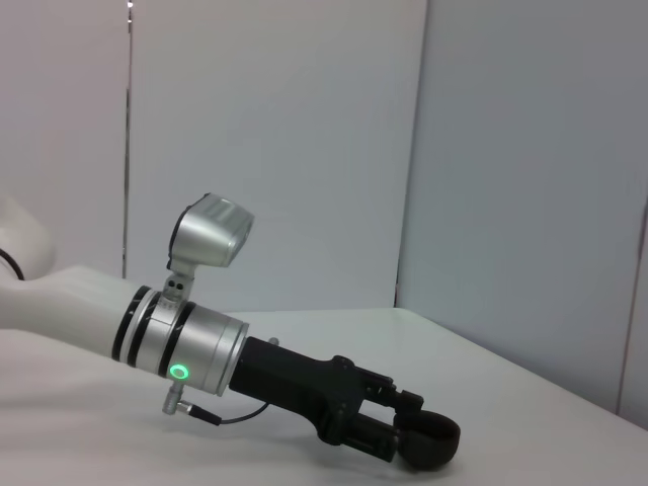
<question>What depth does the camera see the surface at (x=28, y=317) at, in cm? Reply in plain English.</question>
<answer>I'd say 40.8 cm.</answer>
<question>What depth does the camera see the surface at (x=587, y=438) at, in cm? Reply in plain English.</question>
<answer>I'd say 54.2 cm.</answer>
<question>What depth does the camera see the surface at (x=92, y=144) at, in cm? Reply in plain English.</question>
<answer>I'd say 73.1 cm.</answer>
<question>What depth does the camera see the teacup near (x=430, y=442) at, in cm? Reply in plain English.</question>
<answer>I'd say 44.4 cm.</answer>
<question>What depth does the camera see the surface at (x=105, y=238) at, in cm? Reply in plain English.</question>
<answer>I'd say 76.0 cm.</answer>
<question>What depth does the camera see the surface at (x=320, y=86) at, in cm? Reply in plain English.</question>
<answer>I'd say 83.2 cm.</answer>
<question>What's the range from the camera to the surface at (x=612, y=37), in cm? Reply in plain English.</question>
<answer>That's 62.3 cm.</answer>
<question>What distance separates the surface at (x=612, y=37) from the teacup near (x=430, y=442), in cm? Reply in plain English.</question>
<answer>It comes to 44.7 cm.</answer>
